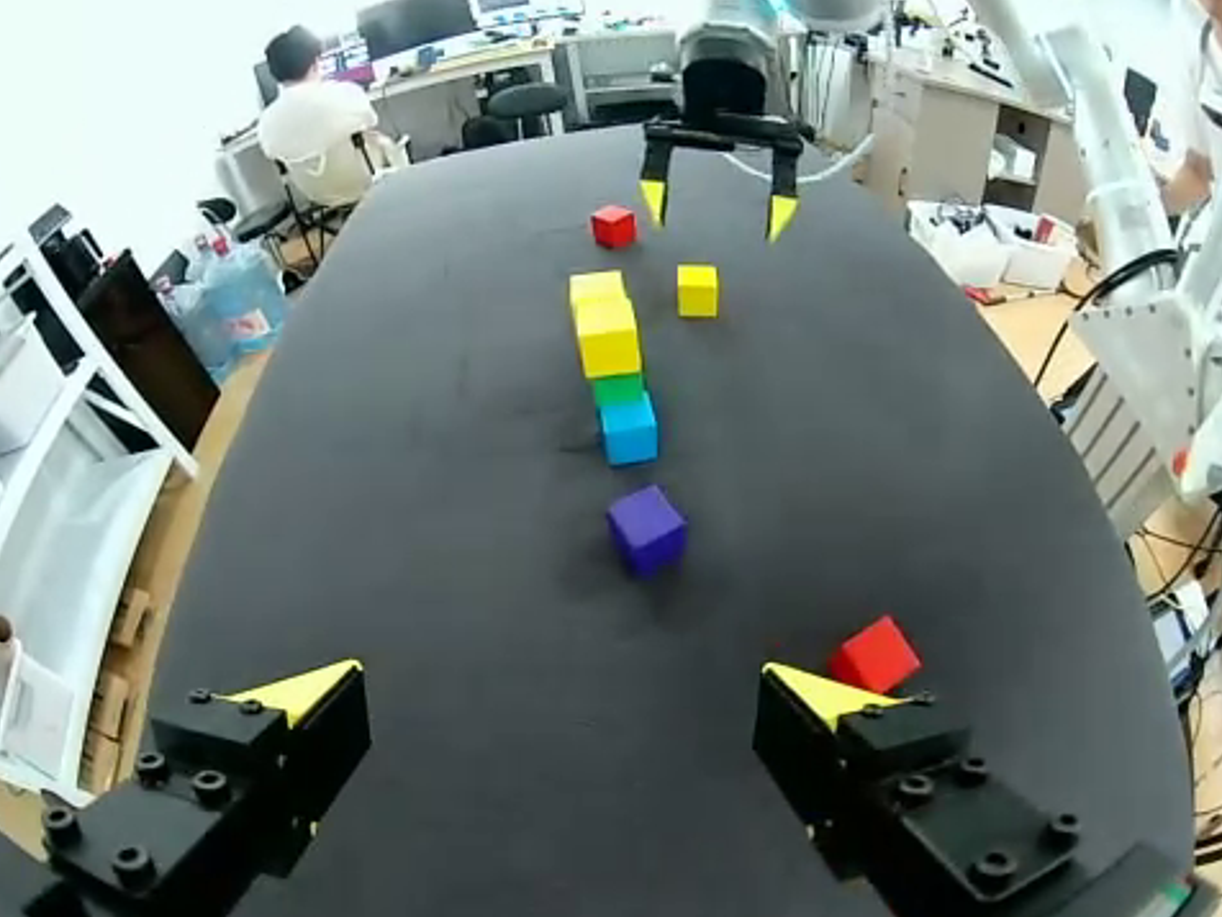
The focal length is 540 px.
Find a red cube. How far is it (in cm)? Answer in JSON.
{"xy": [874, 661], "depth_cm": 20.3}
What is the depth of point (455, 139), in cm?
252.8
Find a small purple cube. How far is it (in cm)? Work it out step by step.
Position in the image: (650, 532)
Endpoints: (632, 496), (665, 562)
Span in pixels = sqrt((665 - 632)^2 + (562 - 496)^2) = 74 px
Physical span ≈ 3.9 cm
Distance from the camera = focal length * physical span / span in pixels = 540 * 3.9 / 74 = 28.5 cm
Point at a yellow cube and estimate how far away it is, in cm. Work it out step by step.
Position in the image: (604, 322)
Endpoints: (602, 299), (613, 373)
Span in pixels = sqrt((613 - 602)^2 + (373 - 299)^2) = 75 px
Physical span ≈ 4.1 cm
Distance from the camera = focal length * physical span / span in pixels = 540 * 4.1 / 75 = 29.5 cm
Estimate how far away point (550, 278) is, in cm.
47.4
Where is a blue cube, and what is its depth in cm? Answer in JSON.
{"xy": [627, 422], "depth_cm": 30.9}
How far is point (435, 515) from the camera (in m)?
0.33
